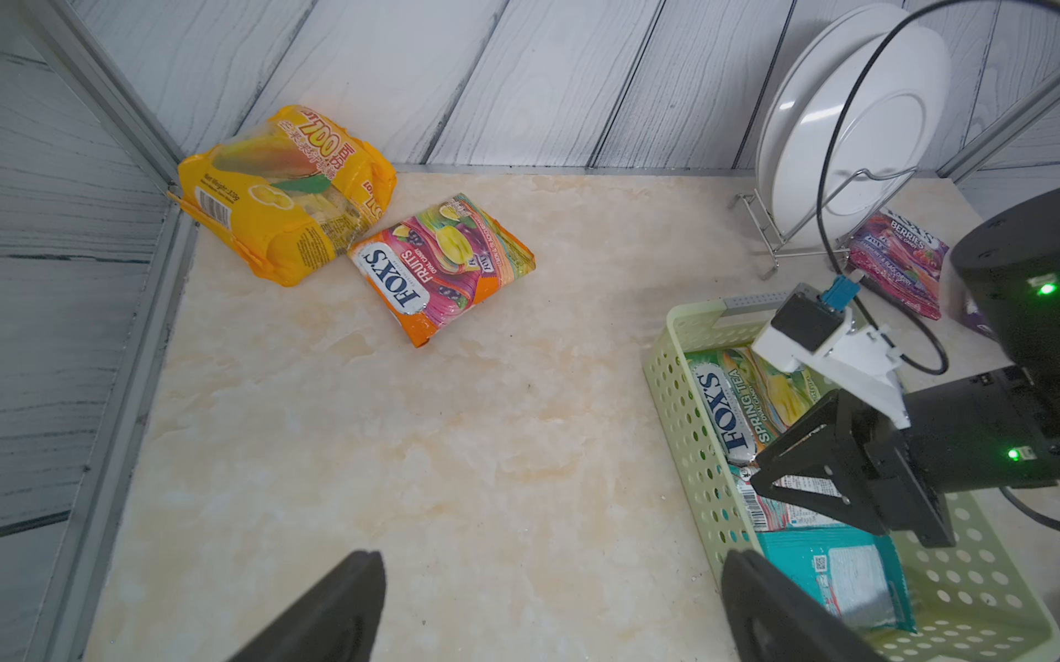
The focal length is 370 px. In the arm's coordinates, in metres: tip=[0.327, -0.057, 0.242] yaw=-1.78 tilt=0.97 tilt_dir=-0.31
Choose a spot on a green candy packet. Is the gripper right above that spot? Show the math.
Green candy packet: pixel (745, 400)
Going straight down, the gripper lands at: (498, 563)
Error right in the image ≈ 0.231 m
Error up in the image ≈ 0.131 m
Image right, in the arm's axes = (cos(yaw), sin(yaw)) = (cos(-1.78), sin(-1.78)) = (-0.208, -0.978)
Image up, in the arm's axes = (-sin(yaw), cos(yaw)) = (0.978, -0.208)
Move = error right × image right + error up × image up = 0.231 × (-0.208, -0.978) + 0.131 × (0.978, -0.208) = (0.080, -0.253) m
Goal = tip + move = (0.327, -0.057) + (0.080, -0.253) = (0.407, -0.310) m
Length of the move = √(0.080² + (-0.253)²) = 0.265 m
Lined up (within 0.02 m)? 0.265 ≥ 0.02, so no
